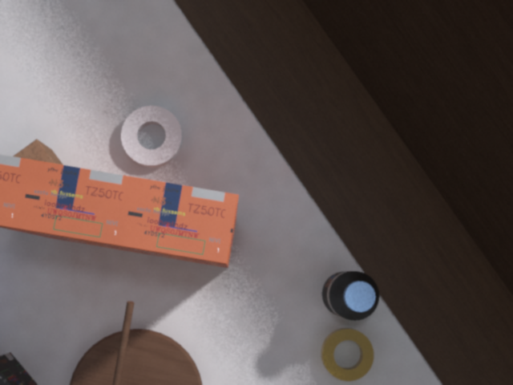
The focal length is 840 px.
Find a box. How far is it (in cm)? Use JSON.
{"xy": [117, 211], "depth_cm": 66.0}
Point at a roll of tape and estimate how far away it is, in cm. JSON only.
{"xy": [146, 119], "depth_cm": 94.2}
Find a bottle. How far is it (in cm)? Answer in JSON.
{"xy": [350, 295], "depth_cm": 83.1}
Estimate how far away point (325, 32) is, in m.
1.80
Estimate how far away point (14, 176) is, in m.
0.66
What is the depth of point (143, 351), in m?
0.92
